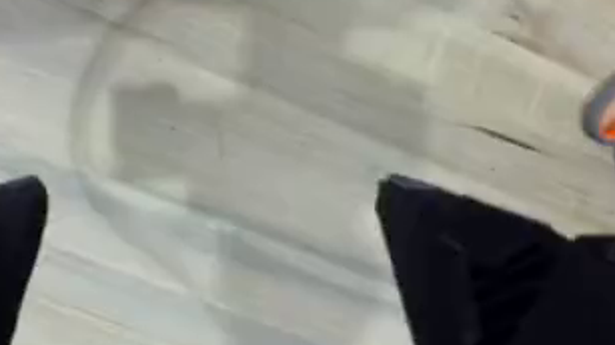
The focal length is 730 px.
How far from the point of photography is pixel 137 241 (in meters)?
0.473

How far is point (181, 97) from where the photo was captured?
1.496ft

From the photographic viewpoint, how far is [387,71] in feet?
1.572

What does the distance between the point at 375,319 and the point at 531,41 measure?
21.2cm

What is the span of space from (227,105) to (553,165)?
0.734ft

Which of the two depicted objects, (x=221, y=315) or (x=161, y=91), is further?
(x=221, y=315)

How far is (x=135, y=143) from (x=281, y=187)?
3.93 inches

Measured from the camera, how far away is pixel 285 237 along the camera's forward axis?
1.618ft

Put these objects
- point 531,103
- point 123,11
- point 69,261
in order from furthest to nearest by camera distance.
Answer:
point 531,103 → point 69,261 → point 123,11

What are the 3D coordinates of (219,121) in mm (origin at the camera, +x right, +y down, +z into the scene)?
(-57, -33, 465)

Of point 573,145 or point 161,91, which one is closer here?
point 161,91

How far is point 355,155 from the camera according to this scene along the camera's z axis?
19.25 inches

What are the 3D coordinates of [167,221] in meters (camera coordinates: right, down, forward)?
(-0.092, 0.032, 0.474)

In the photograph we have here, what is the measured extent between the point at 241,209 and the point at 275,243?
0.110 feet

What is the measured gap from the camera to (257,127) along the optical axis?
471 mm

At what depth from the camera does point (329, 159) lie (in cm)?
48.6

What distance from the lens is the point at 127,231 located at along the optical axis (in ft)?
1.543

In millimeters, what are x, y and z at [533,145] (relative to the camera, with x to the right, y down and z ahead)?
(148, -19, 511)

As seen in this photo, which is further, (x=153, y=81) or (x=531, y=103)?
(x=531, y=103)

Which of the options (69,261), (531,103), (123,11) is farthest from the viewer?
(531,103)

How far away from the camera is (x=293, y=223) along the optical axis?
49.2 centimetres

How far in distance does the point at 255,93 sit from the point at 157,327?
0.564 feet

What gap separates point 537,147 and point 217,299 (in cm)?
23.7
